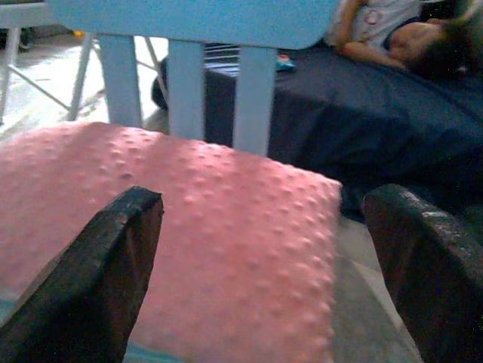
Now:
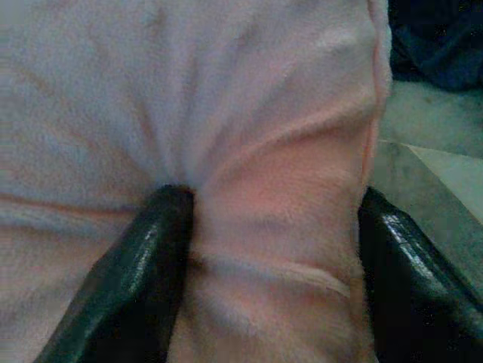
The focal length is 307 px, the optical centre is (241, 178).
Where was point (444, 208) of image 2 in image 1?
[370, 305]
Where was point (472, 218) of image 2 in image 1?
[386, 315]
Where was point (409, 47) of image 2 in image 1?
[360, 201]
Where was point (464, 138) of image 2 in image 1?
hidden
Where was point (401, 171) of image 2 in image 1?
[347, 277]
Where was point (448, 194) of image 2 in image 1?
[374, 297]
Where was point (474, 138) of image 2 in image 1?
hidden
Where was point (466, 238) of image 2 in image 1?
[381, 327]
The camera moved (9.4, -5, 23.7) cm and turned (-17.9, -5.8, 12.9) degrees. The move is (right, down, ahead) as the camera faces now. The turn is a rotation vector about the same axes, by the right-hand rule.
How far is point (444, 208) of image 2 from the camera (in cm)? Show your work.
Same point in image 1: (370, 305)
Lens distortion: small
With the camera's turn undone = (370, 305) rotated by (17.9, 5.8, -12.9) degrees = (413, 173)
Disparity in y = 173 - 208 = -35 px
Pixels from centre = 173 - 178 = -5 px
Depth = (focal length * move down - pixels from centre * move ahead) / disparity = (307 * (-5) - (-5) * 23.7) / (-35) = (-1535 - (-118.5)) / (-35) = -1416.5 / (-35) = 40.5 cm
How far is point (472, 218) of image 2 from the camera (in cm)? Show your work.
Same point in image 1: (386, 315)
Lens distortion: small
With the camera's turn undone = (386, 315) rotated by (17.9, 5.8, -12.9) degrees = (431, 179)
Disparity in x = 431 - 472 = -41 px
Pixels from centre = 431 - 241 = 190 px
Depth = (focal length * move right - pixels from centre * move ahead) / disparity = (307 * 9.4 - 190 * 23.7) / (-41) = (2885.8 - 4503) / (-41) = -1617.2 / (-41) = 39.4 cm
